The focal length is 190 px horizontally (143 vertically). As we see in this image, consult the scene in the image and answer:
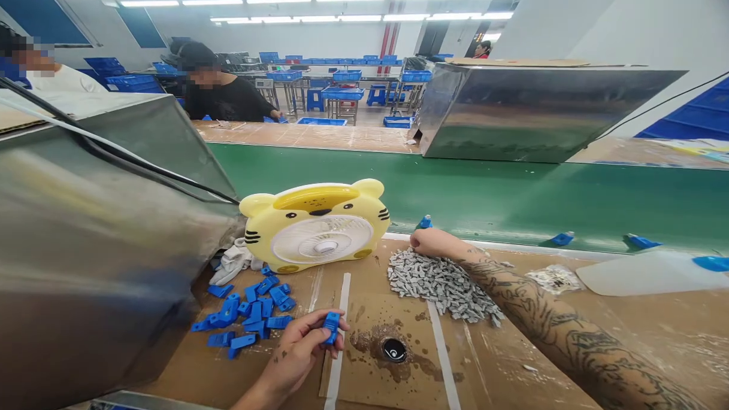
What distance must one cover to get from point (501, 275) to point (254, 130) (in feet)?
4.437

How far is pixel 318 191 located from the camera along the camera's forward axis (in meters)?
0.239

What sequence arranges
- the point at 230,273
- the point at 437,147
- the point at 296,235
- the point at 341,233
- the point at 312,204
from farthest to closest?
the point at 437,147
the point at 230,273
the point at 341,233
the point at 296,235
the point at 312,204

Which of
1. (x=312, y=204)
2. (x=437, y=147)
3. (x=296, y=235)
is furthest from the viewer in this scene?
(x=437, y=147)

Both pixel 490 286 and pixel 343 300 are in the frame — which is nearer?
pixel 490 286

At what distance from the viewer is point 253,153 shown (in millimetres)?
969

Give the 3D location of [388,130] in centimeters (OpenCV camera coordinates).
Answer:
(13.2, -59.3, 116.9)

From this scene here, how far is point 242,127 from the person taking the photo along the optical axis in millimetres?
1055

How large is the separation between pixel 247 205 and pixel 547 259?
2.293 ft

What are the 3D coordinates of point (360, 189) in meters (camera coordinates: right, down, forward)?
(-0.007, -0.029, 0.272)

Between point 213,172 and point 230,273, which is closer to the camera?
point 213,172

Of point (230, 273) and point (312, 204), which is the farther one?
point (230, 273)

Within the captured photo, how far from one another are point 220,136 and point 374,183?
1.152 metres

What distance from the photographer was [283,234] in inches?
10.85

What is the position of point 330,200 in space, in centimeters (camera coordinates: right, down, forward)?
(-4.7, -0.8, 24.8)

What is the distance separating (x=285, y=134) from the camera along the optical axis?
1.010 m

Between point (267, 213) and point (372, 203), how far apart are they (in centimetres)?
15.3

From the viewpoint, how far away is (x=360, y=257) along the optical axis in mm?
440

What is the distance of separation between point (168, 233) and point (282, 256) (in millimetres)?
178

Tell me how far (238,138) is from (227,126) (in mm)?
238

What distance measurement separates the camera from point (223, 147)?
93.1 centimetres

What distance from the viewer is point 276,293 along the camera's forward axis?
342mm

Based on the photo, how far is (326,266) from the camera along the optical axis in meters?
0.429
